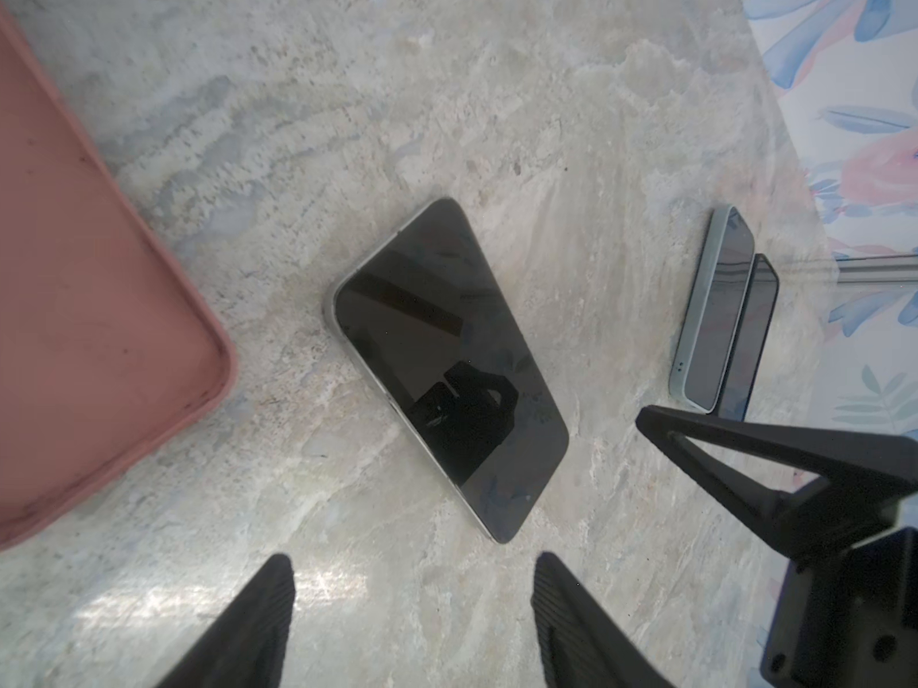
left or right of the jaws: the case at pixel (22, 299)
Left
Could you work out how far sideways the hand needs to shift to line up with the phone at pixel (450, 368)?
Right 1.7 cm
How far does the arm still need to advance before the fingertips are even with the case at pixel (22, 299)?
2.8 cm
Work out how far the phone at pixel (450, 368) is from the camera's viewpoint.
16.2 cm
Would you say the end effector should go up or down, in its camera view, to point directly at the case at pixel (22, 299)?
Up
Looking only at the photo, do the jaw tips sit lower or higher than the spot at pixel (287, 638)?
Higher
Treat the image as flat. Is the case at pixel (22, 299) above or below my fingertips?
Above
